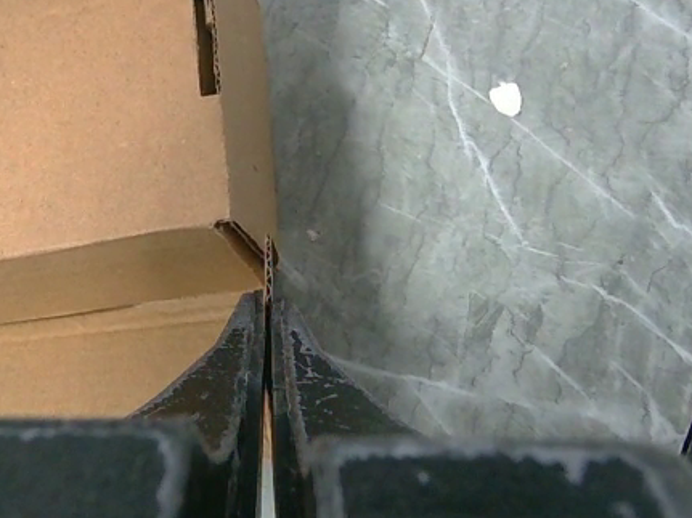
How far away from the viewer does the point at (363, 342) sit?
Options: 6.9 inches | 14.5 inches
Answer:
6.9 inches
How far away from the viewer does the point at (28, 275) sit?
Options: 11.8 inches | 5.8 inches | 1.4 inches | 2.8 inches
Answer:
5.8 inches
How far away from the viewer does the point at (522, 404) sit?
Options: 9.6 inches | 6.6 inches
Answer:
6.6 inches
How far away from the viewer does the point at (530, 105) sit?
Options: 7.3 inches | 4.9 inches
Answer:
7.3 inches
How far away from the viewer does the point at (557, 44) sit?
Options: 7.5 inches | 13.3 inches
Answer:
7.5 inches
